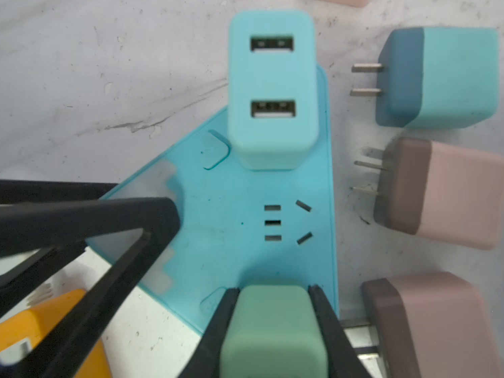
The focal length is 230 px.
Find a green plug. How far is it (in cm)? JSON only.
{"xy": [274, 327], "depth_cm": 6.2}
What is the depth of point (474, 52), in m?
0.10
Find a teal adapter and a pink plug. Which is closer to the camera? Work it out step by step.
Teal adapter: pixel (272, 86), depth ≈ 6.3 cm
Pink plug: pixel (442, 191), depth ≈ 9.9 cm
Comparison: 6.3 < 9.9
Answer: teal adapter
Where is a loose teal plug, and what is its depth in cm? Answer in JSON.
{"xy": [437, 79], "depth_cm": 10.3}
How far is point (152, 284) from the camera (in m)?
0.10
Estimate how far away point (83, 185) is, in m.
0.12
